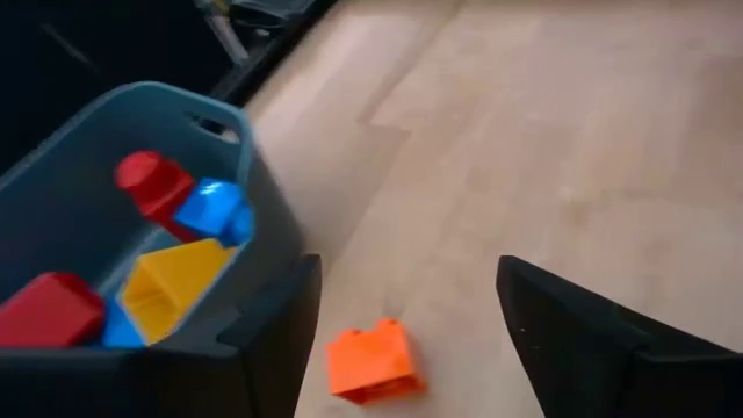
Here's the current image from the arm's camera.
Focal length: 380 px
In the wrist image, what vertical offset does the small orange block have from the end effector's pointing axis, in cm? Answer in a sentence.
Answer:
In the tool frame, the up-or-down offset from the tool line to the small orange block is 4.8 centimetres down.
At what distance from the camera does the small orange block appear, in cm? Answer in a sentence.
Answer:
The small orange block sits 14.5 centimetres from the camera.
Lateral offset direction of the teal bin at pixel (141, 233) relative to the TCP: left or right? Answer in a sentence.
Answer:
In the photo, the teal bin is found to the left of the gripper.
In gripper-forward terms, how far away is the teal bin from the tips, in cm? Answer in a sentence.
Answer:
Projected onto the approach axis, the distance from the fingertips to the teal bin comes to 13.4 centimetres.
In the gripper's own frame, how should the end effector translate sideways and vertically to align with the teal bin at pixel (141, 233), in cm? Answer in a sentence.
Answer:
The sideways and vertical offset from the gripper's axis to the teal bin at pixel (141, 233) is 16.8 centimetres left and 4.4 centimetres down.
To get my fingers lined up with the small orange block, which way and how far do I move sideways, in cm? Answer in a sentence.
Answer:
The side offset from the fingertips to the small orange block works out to 1.2 centimetres left.
